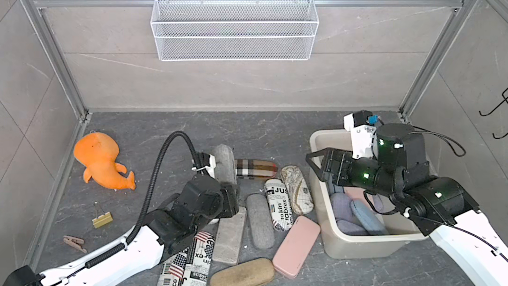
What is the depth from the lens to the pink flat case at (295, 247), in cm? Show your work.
Real span: about 17.4 cm
Edges: (281, 276), (309, 218)
Span in the image = sqrt((309 - 281)^2 + (276 - 218)^2) = 64 px
Focal length: about 340 px
Distance from the camera = focal length * real span / span in the image = 340 * 17.4 / 64 = 92.4 cm
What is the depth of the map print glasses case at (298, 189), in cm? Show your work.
Real span: about 15.8 cm
Edges: (289, 164), (306, 214)
Span in the image = sqrt((306 - 289)^2 + (214 - 164)^2) = 53 px
Distance from the camera = focal length * real span / span in the image = 340 * 15.8 / 53 = 101.4 cm
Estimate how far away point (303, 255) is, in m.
0.87
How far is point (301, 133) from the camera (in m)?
1.17
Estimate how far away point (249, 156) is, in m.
1.10
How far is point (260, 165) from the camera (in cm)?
104.3
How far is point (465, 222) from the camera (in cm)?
47.1
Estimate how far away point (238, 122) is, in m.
1.20
